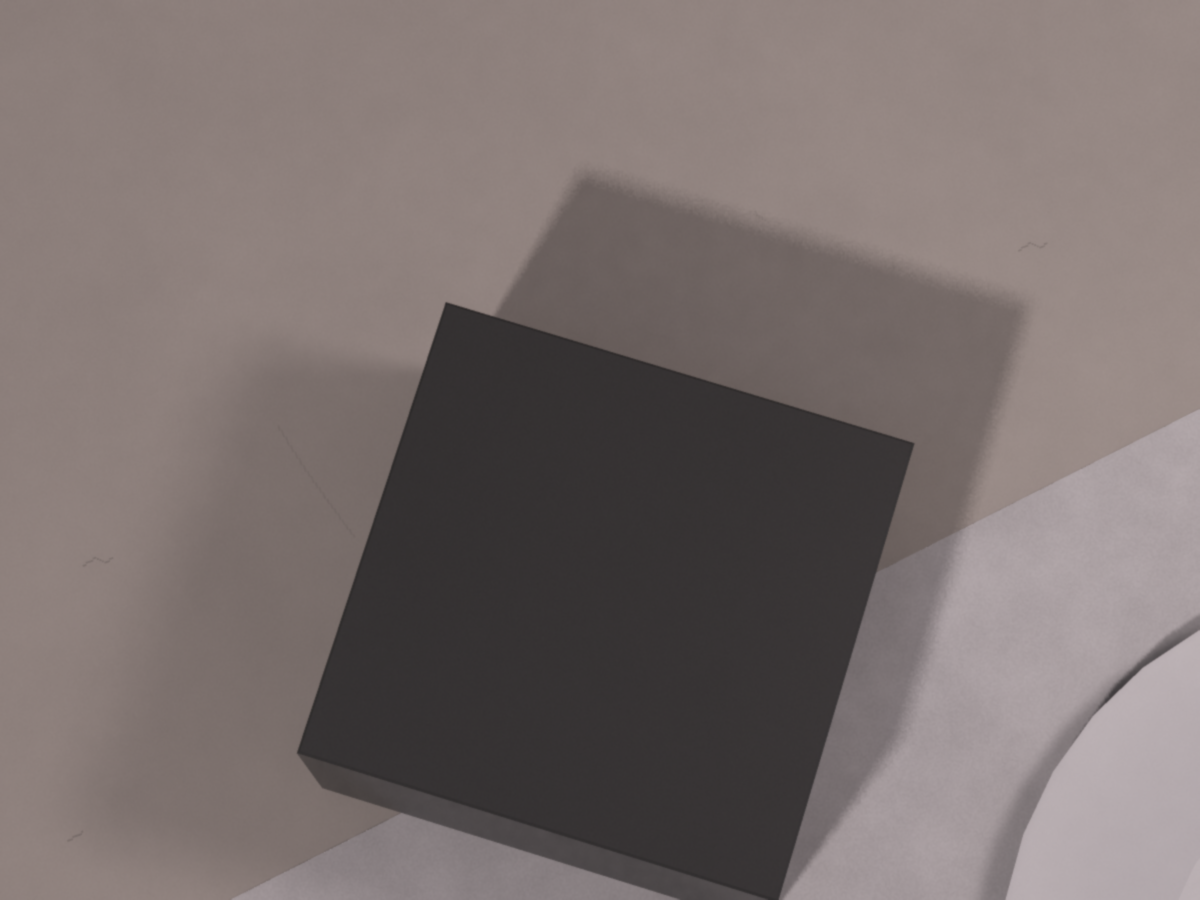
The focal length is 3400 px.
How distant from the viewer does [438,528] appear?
937 mm

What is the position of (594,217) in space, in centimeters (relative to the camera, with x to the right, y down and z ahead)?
(-0.2, -7.2, 104.6)

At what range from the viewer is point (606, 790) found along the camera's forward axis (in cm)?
92.2

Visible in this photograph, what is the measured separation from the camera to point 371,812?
1.01 metres

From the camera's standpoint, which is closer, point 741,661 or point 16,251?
point 741,661

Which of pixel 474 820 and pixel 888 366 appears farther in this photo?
pixel 888 366

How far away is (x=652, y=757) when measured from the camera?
92.4 centimetres

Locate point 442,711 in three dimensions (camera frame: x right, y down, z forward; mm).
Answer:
(-43, 71, 927)

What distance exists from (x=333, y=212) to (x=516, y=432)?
138 mm

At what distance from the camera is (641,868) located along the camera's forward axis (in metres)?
0.94

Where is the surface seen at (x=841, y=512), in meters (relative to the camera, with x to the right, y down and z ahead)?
(0.067, 0.017, 0.938)

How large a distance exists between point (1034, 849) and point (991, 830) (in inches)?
0.85

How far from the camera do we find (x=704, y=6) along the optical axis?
1.06 m

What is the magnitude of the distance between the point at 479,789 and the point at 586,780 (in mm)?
29

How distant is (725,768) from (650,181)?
0.21 m

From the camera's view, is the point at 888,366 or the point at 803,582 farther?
the point at 888,366

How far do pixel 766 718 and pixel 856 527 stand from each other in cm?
5.9

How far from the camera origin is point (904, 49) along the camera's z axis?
1.06m

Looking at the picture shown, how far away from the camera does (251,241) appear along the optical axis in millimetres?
1045

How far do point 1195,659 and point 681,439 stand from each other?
0.575ft

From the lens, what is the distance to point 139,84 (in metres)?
1.06
